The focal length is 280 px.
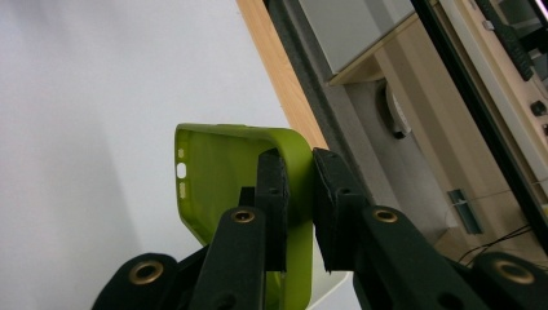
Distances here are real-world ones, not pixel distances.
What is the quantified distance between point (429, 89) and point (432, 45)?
7.66 inches

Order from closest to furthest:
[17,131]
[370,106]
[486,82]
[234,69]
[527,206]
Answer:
[17,131]
[234,69]
[527,206]
[486,82]
[370,106]

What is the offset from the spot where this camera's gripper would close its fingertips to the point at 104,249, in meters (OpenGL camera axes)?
(-0.189, -0.095, -0.185)

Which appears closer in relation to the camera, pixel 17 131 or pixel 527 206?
pixel 17 131

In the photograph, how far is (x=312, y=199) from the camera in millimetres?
92

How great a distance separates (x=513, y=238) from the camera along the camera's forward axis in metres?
1.142

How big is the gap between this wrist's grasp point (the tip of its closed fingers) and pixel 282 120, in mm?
403

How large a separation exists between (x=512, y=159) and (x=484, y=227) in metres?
0.507

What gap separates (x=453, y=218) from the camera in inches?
76.11

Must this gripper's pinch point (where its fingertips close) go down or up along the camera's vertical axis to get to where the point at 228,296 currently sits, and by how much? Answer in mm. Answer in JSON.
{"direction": "down", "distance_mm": 17}

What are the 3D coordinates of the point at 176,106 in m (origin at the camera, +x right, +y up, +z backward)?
(-0.140, 0.069, -0.404)

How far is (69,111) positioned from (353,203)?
0.368 metres

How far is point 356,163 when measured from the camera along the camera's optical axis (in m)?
1.586

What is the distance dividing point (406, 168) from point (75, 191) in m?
1.888

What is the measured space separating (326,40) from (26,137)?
159.0 centimetres

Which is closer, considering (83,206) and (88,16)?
(83,206)

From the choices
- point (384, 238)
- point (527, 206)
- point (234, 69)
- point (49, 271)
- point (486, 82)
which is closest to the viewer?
point (384, 238)

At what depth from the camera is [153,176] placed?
352mm

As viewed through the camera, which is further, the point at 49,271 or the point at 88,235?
the point at 88,235

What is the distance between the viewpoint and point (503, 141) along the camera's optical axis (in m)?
0.867

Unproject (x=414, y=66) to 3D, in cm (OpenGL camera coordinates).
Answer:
(67.5, 42.3, -134.0)

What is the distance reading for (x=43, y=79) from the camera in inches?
12.72

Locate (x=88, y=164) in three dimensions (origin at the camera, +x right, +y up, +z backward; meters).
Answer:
(-0.210, -0.011, -0.317)

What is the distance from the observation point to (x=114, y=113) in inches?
13.91

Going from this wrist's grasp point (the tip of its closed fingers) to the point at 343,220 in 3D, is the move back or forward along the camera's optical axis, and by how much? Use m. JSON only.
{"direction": "back", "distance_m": 0.039}

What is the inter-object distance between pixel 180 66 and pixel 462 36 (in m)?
1.187

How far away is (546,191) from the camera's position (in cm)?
103.6
